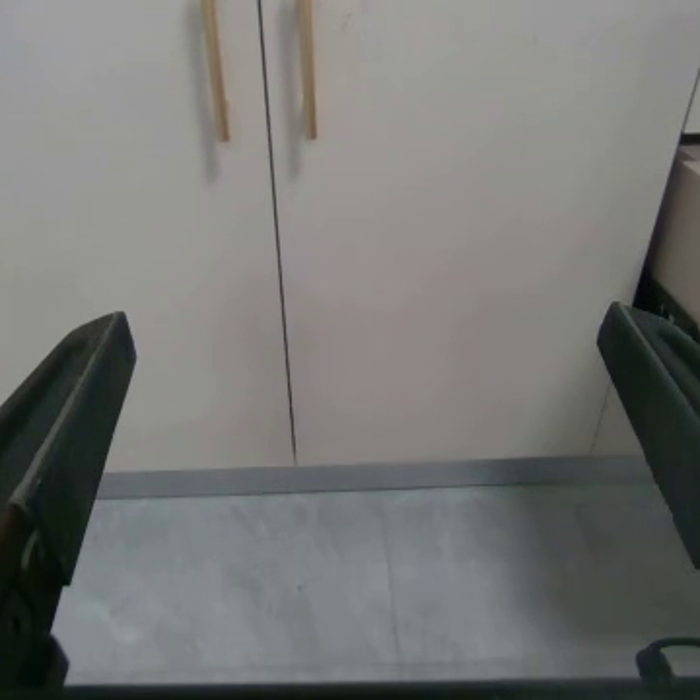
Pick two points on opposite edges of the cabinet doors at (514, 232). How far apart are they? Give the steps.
Actual span ≈ 40.6 cm
Edge pixels: (280, 232), (648, 232)
Apparent span = 648 - 280 = 368 px
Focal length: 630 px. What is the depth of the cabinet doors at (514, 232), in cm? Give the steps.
Distance = focal length · actual span / apparent span = 630 · 40.6 / 368 = 69.5 cm
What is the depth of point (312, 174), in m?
0.645
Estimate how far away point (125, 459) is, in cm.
89.0
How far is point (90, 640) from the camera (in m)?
0.842
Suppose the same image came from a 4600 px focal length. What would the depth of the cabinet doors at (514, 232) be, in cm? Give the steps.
Distance = focal length · actual span / apparent span = 4600 · 40.6 / 368 = 507.5 cm
